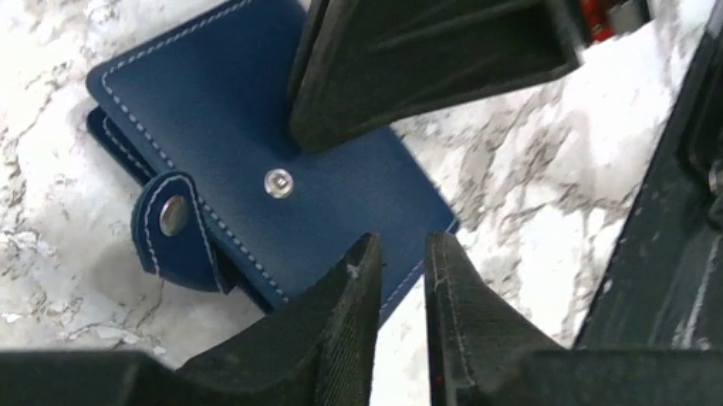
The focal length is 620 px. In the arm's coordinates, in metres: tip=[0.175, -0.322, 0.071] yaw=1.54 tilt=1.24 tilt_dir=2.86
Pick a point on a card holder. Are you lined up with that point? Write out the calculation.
Card holder: at (253, 210)
Going straight down, the gripper lands at: (296, 270)
Offset right in the image ~ -0.022 m
Offset up in the image ~ 0.013 m
Image right, in the arm's axes = (cos(yaw), sin(yaw)) = (cos(1.54), sin(1.54)) = (0.031, 1.000)
Image up, in the arm's axes = (-sin(yaw), cos(yaw)) = (-1.000, 0.031)
Move = offset right * image right + offset up * image up = -0.022 * (0.031, 1.000) + 0.013 * (-1.000, 0.031) = (-0.014, -0.022) m
Goal = tip + move = (0.175, -0.322) + (-0.014, -0.022) = (0.161, -0.344) m
Length of the move = sqrt((-0.014)**2 + (-0.022)**2) = 0.026 m
Lined up (within 0.02 m)? 0.026 >= 0.02, so no
